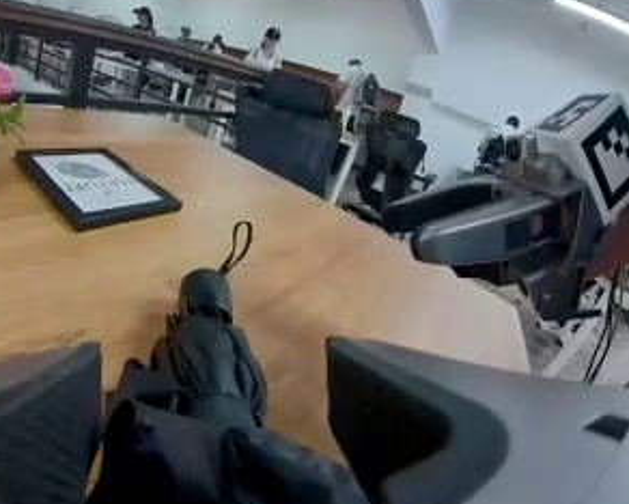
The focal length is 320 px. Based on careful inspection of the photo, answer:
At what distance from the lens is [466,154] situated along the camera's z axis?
170.45 inches

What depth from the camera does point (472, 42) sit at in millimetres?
3756

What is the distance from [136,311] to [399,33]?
4993 mm

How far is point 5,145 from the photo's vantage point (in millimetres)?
312

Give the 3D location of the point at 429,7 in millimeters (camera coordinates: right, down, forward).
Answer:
(1304, -2320, 2734)

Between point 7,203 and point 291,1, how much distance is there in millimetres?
5357

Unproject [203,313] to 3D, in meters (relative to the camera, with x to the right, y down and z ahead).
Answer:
(-0.071, 0.042, 0.206)

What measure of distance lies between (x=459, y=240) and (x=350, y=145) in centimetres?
248.8

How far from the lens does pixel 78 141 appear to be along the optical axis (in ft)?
1.421

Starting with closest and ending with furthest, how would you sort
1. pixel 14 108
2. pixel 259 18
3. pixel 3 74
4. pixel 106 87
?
pixel 3 74 → pixel 14 108 → pixel 106 87 → pixel 259 18

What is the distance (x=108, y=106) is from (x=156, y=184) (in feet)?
2.012

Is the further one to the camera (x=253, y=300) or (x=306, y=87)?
(x=306, y=87)

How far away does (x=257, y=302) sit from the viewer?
1.029 feet

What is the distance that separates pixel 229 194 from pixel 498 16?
4.945 metres

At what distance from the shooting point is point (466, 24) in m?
3.686

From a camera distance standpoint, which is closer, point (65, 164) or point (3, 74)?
point (3, 74)

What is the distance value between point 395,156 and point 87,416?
255.3 cm

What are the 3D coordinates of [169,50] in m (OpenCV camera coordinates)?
(-0.426, -0.624, 0.803)

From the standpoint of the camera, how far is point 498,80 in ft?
12.634

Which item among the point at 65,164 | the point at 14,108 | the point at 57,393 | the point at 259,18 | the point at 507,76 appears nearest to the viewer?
the point at 57,393

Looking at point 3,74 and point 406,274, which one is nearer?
point 3,74

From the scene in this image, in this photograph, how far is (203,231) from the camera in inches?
14.87

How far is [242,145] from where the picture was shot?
1.259 meters
